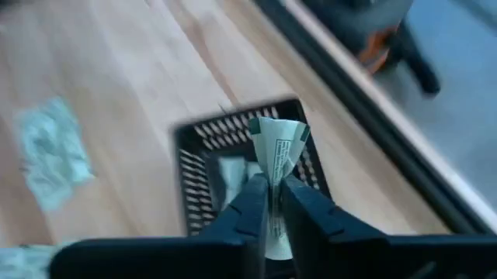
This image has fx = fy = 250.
Q: The basket at (211, 139) — how far ahead of the fingertips along the approach axis?
[a] 255 mm [b] 124 mm [c] 178 mm [d] 367 mm
A: [b]
Q: How much do the fingers need to go left or right to get in line with the basket at (211, 139)?
[a] 49 mm to the right [b] 49 mm to the left
A: [b]
